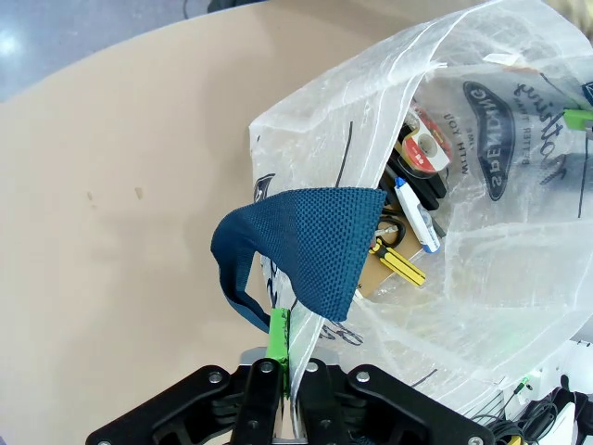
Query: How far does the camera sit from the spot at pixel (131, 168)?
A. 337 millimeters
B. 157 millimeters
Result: A
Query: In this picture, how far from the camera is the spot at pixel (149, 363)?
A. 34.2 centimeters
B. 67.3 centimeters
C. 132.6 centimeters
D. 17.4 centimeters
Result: A
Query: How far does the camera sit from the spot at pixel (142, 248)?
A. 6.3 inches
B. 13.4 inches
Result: B
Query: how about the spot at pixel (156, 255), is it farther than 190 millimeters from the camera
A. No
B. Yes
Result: B
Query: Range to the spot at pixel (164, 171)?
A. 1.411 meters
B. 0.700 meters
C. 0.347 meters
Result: C
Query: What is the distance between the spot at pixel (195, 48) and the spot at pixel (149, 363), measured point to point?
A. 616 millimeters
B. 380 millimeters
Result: B
